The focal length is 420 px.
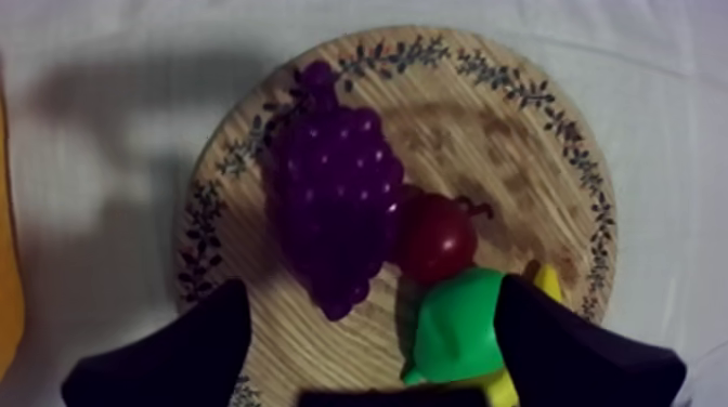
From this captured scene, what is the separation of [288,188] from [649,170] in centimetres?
33.2

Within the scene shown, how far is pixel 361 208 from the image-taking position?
0.202 metres

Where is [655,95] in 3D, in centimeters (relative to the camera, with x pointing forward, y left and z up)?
(32.4, -28.4, 10.8)

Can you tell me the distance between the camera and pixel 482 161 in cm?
27.3

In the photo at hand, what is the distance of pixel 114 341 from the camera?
221mm

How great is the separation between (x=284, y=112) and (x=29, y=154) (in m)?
0.166

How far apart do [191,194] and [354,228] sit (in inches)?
3.70

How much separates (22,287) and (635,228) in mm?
487

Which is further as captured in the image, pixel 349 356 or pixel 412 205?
pixel 349 356

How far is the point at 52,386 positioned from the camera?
20.8 centimetres

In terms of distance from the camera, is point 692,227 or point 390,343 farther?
point 692,227

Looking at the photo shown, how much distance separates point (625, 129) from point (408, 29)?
0.219 m

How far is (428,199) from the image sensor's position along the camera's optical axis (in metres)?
0.231

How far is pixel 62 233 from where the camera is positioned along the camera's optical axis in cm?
20.7

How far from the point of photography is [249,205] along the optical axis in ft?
0.755

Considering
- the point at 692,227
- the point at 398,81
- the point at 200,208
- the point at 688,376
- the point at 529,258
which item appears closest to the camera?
the point at 200,208

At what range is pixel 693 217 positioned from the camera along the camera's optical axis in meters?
0.356

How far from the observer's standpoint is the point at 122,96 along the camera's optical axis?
0.212 m

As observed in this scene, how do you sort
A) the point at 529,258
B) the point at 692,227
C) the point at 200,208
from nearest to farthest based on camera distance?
the point at 200,208 < the point at 529,258 < the point at 692,227

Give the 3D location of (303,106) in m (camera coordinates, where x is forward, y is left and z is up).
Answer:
(0.232, 0.034, 0.057)

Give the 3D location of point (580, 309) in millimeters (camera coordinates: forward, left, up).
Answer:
(301, -176, -83)

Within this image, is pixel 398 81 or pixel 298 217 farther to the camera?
pixel 398 81

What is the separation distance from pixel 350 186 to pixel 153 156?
0.120 meters
